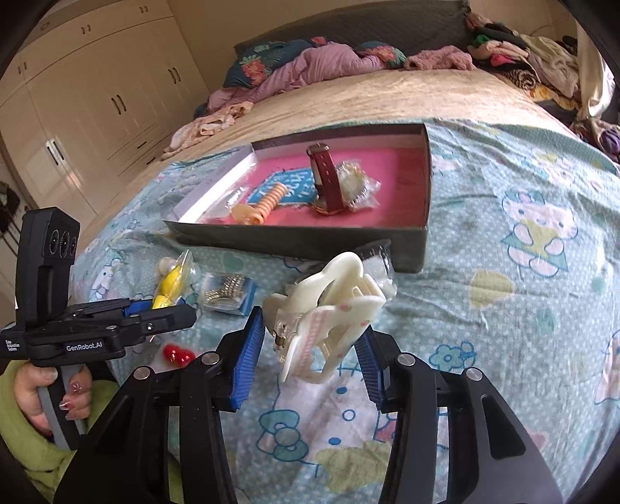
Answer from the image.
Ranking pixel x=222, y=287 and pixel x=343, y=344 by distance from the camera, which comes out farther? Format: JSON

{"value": "pixel x=222, y=287"}

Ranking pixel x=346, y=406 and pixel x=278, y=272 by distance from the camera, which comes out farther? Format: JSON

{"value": "pixel x=278, y=272"}

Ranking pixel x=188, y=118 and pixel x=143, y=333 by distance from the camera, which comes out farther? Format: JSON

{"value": "pixel x=188, y=118"}

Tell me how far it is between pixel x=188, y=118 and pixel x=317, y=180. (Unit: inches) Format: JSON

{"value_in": 112.0}

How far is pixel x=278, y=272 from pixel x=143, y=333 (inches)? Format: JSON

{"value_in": 4.7}

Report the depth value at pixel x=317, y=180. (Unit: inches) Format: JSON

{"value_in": 7.6}

